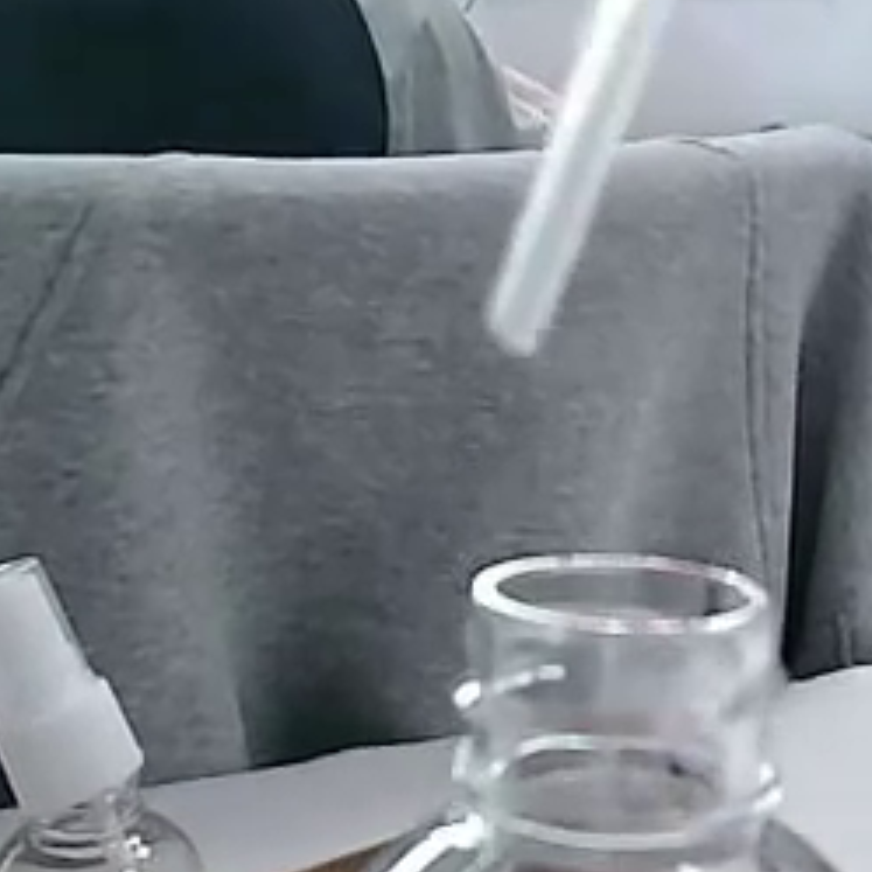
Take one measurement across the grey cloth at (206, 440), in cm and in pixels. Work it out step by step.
Real size ≈ 20.2 cm
Edges: (206, 162), (206, 772)
Size in the image = 772 - 162 = 610 px
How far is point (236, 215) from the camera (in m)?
0.484
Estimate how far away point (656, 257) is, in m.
0.535
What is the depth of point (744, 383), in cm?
57.6
